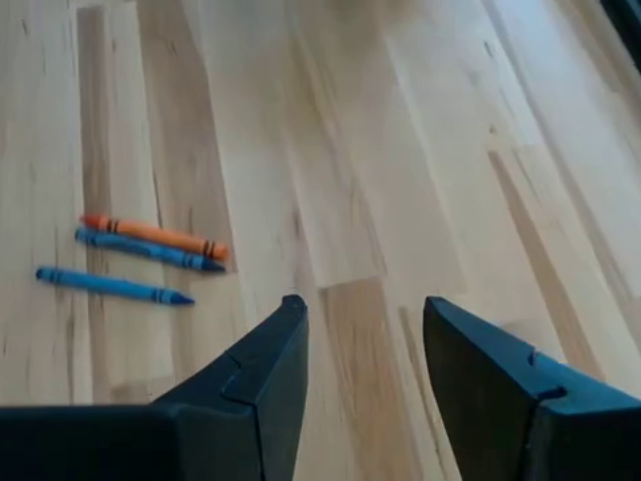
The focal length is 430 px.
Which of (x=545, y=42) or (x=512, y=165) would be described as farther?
(x=545, y=42)

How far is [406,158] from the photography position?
0.957 ft

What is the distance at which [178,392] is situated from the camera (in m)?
0.062

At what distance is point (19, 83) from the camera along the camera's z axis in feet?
0.998

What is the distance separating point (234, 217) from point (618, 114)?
0.284 metres

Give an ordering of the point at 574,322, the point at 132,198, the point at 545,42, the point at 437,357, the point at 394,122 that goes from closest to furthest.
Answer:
the point at 437,357 → the point at 574,322 → the point at 132,198 → the point at 394,122 → the point at 545,42

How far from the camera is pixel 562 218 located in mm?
279

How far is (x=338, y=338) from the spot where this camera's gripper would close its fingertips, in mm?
146

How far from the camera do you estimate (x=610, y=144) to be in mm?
299

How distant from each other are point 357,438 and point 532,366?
7.33 inches

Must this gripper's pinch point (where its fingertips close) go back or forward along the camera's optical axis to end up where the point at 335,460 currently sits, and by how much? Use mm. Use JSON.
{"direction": "forward", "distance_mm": 120}

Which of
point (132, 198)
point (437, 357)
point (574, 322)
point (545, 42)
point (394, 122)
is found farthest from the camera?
point (545, 42)

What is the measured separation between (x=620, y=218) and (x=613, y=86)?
110 millimetres

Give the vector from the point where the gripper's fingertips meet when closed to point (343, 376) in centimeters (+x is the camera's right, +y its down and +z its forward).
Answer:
(0.0, 5.8, 13.5)

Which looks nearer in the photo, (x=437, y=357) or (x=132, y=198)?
(x=437, y=357)

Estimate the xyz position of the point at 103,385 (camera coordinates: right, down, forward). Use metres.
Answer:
(-0.119, 0.079, 0.239)

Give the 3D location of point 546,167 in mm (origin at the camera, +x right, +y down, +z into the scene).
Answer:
(155, -50, 292)

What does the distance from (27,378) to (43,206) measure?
10.4cm

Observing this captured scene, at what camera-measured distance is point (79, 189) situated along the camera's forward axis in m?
0.278

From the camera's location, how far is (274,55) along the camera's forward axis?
31.8cm

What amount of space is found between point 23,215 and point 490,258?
0.959 feet

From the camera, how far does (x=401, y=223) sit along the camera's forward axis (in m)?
0.275

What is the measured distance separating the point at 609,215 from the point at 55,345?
35.0cm

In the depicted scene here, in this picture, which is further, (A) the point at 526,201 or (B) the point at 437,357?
(A) the point at 526,201

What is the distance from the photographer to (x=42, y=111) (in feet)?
0.975

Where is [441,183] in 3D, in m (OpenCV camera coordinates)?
(0.080, -0.038, 0.285)

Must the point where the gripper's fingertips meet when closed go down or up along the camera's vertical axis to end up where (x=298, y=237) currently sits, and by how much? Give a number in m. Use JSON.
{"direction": "up", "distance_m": 0.021}
